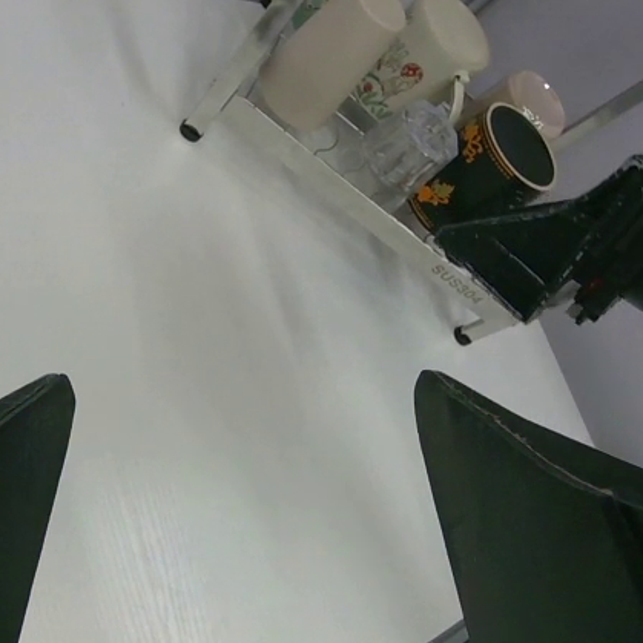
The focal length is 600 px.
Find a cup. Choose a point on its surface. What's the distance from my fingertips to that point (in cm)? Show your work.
Where the fingertips would meet: pixel (241, 388), depth ≈ 14.9 cm
Cup: pixel (501, 171), depth ≈ 56.0 cm
Forward = object depth − fingertip depth = 56.0 − 14.9 = 41.1 cm
Right of the fingertips ≈ 24.6 cm
Down from the fingertips ≈ -15.0 cm
Straight-line distance = √(forward² + right² + down²) = √(41.1² + 24.6² + (-15.0)²) = 50.2 cm
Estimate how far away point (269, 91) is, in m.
0.575
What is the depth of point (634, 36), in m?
0.715
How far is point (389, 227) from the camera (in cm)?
59.2
